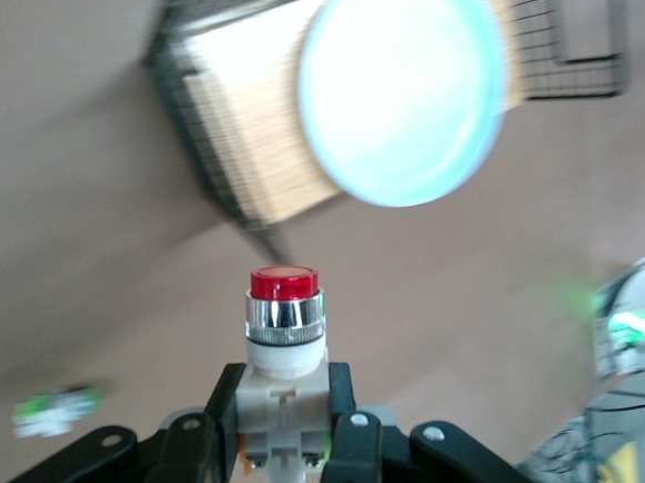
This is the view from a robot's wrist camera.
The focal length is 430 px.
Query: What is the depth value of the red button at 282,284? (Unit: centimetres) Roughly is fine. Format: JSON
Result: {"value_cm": 14}
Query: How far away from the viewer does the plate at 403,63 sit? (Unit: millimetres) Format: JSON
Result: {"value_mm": 347}
